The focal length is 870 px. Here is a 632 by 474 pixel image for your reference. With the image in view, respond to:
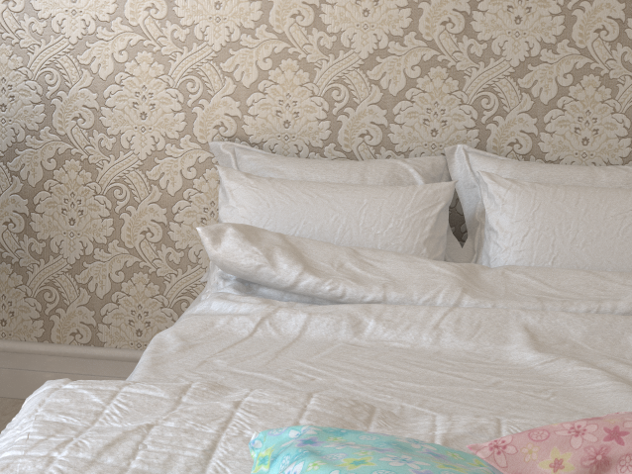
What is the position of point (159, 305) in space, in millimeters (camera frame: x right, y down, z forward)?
(-410, 177, 2341)

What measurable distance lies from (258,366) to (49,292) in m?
1.13

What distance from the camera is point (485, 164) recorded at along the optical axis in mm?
2065

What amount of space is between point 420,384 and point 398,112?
0.95 metres

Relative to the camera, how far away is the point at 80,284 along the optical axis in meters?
2.35

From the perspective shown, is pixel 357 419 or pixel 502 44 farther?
pixel 502 44

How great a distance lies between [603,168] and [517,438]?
139 centimetres

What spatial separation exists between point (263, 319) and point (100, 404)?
495 millimetres

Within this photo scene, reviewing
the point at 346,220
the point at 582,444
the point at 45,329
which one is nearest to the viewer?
the point at 582,444

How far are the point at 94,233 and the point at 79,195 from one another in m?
0.11

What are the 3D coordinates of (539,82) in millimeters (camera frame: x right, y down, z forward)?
(549, -379, 2106)

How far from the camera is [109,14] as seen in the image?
2.18 m

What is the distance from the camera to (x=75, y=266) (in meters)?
2.34

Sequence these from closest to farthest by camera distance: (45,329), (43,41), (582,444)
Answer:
1. (582,444)
2. (43,41)
3. (45,329)

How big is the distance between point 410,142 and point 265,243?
609 mm

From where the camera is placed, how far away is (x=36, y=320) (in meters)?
2.39

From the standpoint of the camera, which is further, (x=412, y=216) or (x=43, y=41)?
(x=43, y=41)

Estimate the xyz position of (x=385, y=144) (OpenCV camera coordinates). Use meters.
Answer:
(0.18, -0.23, 2.18)

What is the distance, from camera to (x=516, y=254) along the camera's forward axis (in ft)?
6.06

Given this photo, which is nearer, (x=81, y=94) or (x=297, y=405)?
(x=297, y=405)

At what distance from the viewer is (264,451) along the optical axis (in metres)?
0.91

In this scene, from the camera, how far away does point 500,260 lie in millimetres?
1860

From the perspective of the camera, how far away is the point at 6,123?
2.28 m
